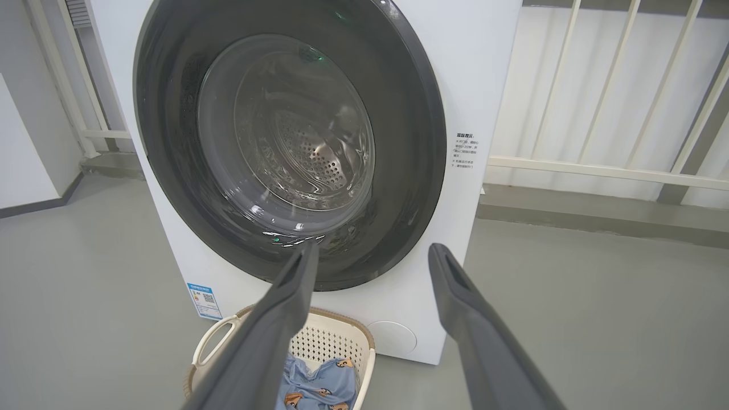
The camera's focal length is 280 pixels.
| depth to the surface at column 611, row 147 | 1.08 metres |
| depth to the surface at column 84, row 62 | 1.32 metres |
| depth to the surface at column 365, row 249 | 0.42 metres |
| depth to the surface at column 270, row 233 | 0.49 metres |
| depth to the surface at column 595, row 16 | 0.92 metres |
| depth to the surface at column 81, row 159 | 1.44 metres |
